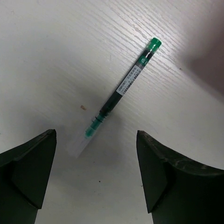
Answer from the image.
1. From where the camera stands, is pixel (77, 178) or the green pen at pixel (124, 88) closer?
green pen at pixel (124, 88)
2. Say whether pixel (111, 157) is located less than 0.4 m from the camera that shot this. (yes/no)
yes
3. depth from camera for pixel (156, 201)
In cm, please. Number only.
9.5
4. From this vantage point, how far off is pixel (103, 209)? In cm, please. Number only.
21.7
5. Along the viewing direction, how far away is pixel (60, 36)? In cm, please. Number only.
16.9
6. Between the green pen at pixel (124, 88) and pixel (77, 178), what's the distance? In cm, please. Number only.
11.4
